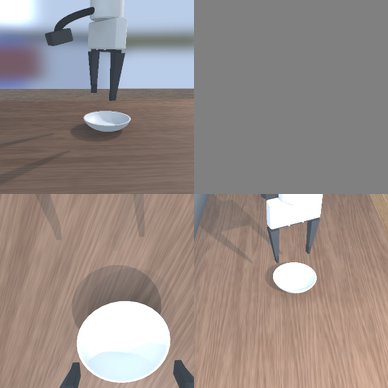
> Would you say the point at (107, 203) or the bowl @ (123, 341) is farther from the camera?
The bowl @ (123, 341)
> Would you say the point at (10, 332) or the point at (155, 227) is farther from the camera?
The point at (10, 332)
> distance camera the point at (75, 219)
About 180mm
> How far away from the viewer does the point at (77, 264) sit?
About 194mm
